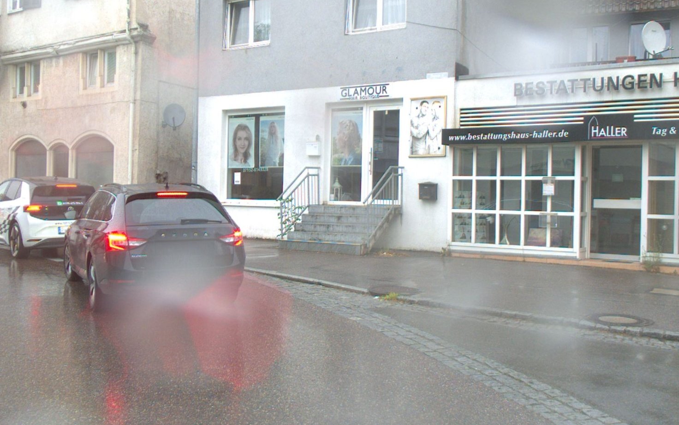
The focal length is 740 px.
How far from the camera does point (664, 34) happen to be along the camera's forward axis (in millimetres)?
22330

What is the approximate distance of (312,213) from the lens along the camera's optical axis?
17.4 m

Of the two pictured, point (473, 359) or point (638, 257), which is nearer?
point (473, 359)

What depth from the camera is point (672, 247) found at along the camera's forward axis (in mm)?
14375

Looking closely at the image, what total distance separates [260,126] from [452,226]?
6.09 meters

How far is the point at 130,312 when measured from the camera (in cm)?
823

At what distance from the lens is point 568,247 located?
47.8ft

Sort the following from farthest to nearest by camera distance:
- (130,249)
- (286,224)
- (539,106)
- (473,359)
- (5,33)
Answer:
(5,33), (286,224), (539,106), (130,249), (473,359)

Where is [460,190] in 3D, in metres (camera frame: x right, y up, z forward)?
(2.61, 0.46, 16.13)

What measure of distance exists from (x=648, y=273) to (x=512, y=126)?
12.9 ft

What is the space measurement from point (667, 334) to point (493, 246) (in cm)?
725

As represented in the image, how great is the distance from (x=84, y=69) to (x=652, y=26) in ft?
57.5

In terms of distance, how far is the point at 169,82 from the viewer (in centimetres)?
2292

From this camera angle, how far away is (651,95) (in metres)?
14.2

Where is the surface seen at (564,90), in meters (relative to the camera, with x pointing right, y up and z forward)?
(4.51, 2.32, 14.94)

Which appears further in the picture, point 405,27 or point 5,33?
point 5,33

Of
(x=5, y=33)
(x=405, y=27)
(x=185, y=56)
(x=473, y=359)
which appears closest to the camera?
(x=473, y=359)

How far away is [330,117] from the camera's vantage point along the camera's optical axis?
1817 cm

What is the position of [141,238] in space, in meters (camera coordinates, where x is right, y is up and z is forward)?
(-2.19, -0.27, 8.18)

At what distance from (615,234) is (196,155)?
11006 mm

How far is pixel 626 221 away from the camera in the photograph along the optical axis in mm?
18989

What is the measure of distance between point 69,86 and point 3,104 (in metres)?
3.93
